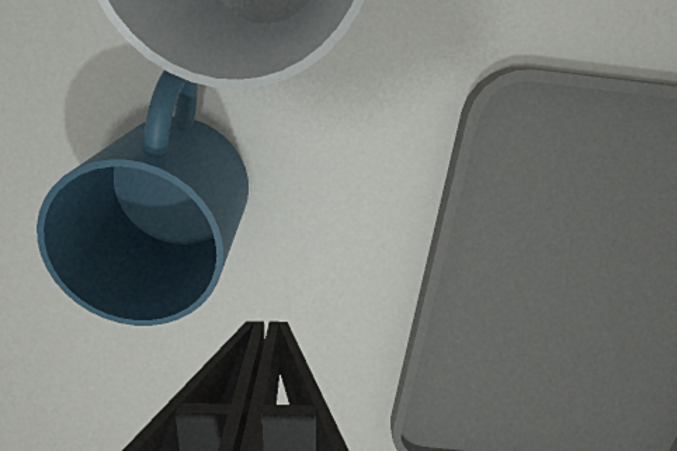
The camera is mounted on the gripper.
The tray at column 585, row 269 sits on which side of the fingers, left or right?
right

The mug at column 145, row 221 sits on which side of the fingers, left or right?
left

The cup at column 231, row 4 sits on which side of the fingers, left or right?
left

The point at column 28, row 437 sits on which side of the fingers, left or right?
left

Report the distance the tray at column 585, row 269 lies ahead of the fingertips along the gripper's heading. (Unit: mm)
193 mm

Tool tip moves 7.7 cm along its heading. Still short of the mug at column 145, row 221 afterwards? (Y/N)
Y

